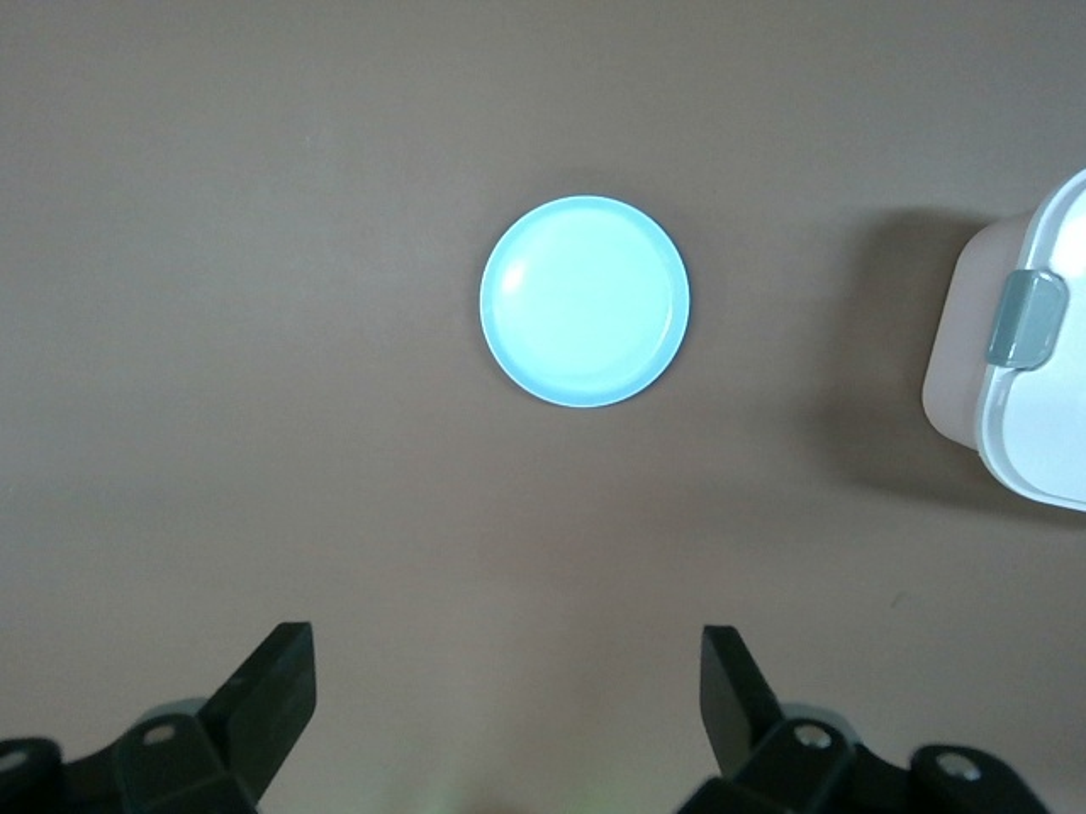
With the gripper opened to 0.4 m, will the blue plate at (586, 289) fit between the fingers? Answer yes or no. Yes
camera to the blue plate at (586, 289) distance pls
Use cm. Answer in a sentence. Looking through the camera, the blue plate at (586, 289) is about 59.4 cm away.
